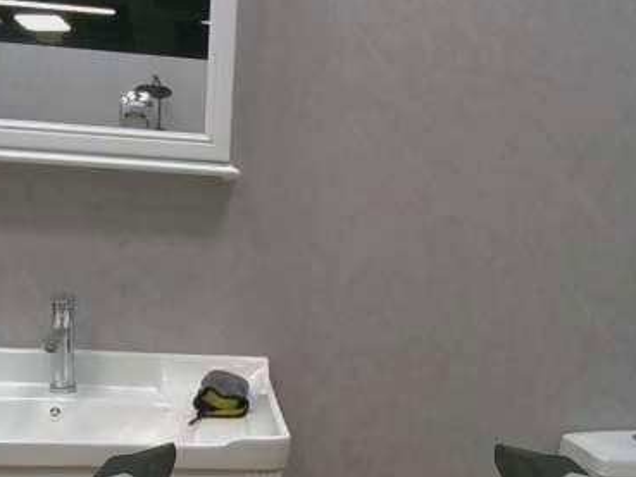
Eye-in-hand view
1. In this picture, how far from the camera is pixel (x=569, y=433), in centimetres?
about 150.5 centimetres
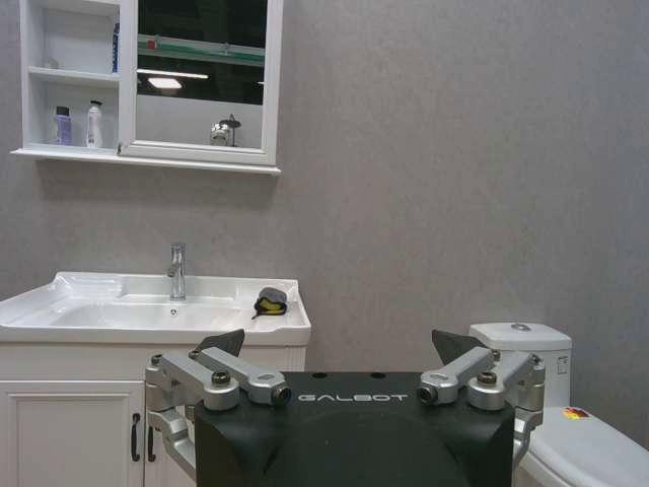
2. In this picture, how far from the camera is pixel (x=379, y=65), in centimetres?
about 138.2 centimetres
